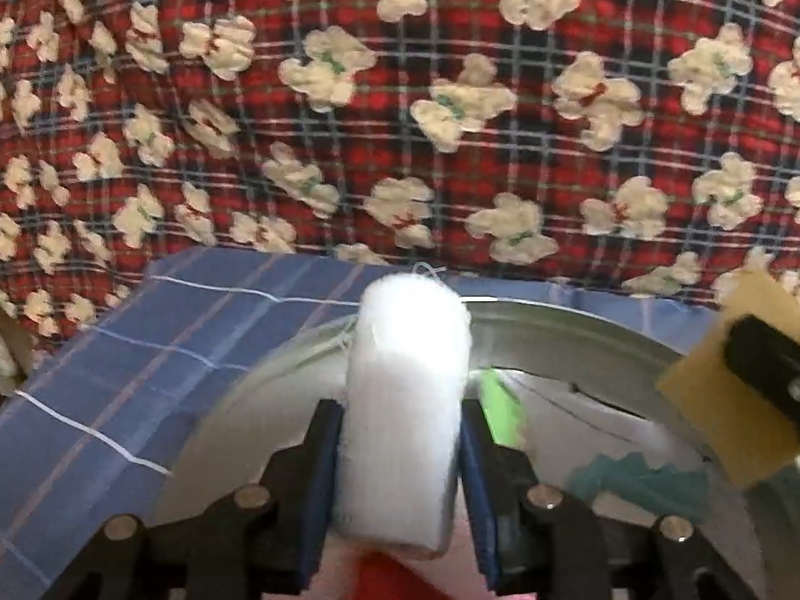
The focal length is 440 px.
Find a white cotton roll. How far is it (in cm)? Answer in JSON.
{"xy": [413, 337], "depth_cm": 11.4}
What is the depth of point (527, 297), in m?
0.37
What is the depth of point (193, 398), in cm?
25.4
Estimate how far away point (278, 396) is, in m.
0.20
